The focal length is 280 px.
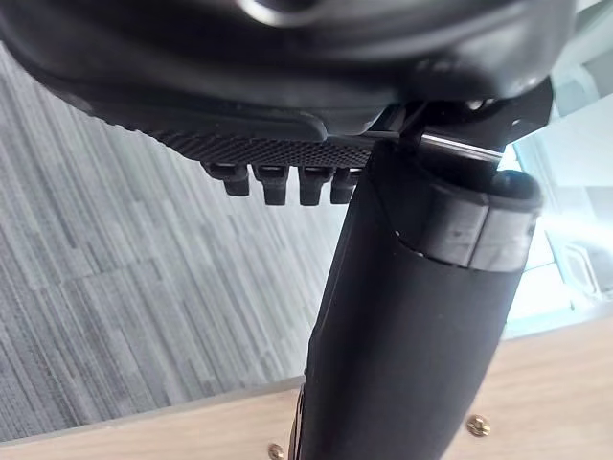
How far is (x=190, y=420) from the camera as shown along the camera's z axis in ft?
0.550

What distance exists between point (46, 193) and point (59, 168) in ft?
0.287

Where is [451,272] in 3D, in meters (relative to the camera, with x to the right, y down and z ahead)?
(0.020, 0.004, 0.042)

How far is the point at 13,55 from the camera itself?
39 mm

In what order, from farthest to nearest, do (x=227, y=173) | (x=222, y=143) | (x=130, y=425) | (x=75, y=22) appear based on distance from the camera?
(x=130, y=425) → (x=227, y=173) → (x=222, y=143) → (x=75, y=22)

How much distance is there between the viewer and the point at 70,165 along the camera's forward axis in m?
0.808

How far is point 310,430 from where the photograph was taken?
6.5 centimetres

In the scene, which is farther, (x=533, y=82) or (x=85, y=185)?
(x=85, y=185)

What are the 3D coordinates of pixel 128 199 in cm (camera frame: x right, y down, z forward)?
(-59.9, -14.1, 91.3)

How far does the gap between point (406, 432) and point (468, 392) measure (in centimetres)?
1.3

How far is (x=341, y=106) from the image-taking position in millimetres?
47

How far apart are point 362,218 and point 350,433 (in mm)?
41

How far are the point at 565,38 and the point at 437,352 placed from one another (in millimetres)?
50

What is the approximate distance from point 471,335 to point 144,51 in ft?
0.206

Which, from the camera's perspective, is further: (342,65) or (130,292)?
(130,292)

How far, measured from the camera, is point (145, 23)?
35 millimetres

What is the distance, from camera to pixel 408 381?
4.9 cm

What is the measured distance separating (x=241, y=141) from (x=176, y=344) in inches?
37.69

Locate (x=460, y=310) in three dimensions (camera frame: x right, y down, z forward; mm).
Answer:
(22, 10, 44)

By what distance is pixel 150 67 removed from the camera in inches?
1.56

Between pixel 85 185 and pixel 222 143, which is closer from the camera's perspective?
pixel 222 143

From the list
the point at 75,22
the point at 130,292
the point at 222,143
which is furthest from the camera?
the point at 130,292

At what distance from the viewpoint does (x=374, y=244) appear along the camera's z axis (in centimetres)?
4.5
